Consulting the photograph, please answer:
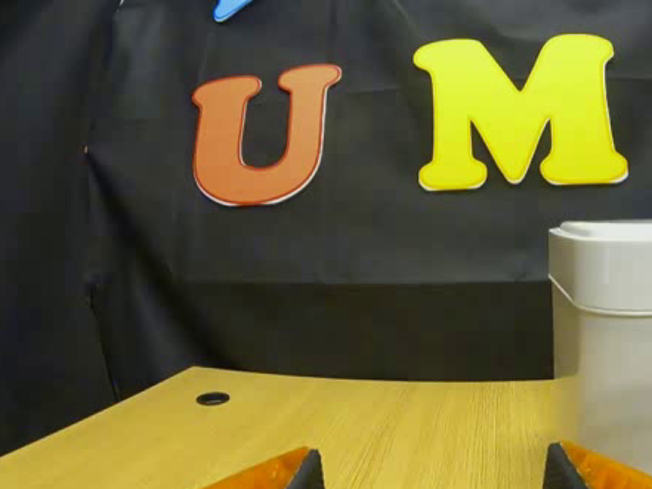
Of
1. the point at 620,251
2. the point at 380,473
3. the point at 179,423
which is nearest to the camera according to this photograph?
the point at 620,251

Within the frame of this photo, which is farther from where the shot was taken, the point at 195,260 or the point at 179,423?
the point at 195,260

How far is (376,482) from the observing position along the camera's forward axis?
15.59 inches

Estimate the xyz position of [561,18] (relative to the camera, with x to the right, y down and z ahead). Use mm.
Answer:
(384, -463, 667)

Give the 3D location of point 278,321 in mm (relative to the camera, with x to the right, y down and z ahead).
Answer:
(-82, 143, 776)

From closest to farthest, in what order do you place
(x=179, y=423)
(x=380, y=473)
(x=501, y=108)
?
(x=380, y=473)
(x=179, y=423)
(x=501, y=108)

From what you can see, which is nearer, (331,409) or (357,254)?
(331,409)

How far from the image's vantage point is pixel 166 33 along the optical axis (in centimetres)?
88.2

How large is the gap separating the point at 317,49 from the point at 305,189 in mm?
294

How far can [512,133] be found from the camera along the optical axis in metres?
0.689

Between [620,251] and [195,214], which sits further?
[195,214]

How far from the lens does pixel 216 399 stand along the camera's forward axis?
2.100ft

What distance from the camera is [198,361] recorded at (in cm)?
83.2

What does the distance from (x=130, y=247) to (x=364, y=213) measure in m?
0.465

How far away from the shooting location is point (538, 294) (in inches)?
25.69

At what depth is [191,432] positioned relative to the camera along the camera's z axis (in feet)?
1.744

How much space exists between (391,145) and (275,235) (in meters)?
0.251

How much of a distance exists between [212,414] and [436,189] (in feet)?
1.645

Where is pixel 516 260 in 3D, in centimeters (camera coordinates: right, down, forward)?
(28.8, 2.7, 67.5)

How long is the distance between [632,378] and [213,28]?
956 millimetres

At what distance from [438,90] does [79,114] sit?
731mm

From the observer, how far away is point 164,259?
844mm

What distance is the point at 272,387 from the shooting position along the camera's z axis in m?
0.680
